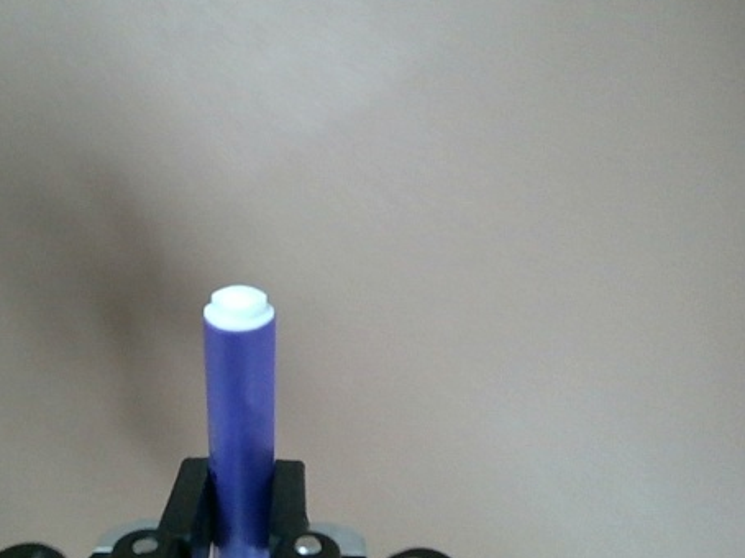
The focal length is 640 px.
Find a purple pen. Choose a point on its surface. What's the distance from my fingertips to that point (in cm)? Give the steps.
Where the fingertips would meet: pixel (240, 498), depth ≈ 16.4 cm
Purple pen: pixel (237, 317), depth ≈ 13.6 cm
Ahead = object depth − fingertip depth = 13.6 − 16.4 = -2.8 cm
Right of the fingertips ≈ 0.1 cm
Down from the fingertips ≈ -5.0 cm
Total distance = √(ahead² + right² + down²) = √((-2.8)² + 0.1² + (-5.0)²) = 5.7 cm
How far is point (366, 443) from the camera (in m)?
0.34
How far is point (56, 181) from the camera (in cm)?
28.4
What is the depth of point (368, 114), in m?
0.29
